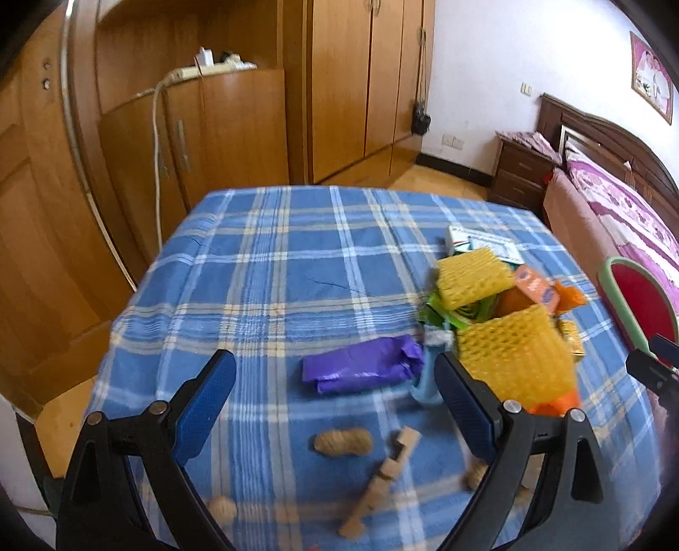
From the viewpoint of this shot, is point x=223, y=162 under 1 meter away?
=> Yes.
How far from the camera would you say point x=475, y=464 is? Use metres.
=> 0.115 meters.
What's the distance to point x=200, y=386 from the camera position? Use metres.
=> 0.078 meters.
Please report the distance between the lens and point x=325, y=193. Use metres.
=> 0.347 meters.
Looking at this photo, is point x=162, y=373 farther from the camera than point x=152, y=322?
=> No.
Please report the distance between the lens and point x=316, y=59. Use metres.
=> 0.551 meters.
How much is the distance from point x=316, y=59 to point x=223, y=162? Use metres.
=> 0.412 meters.
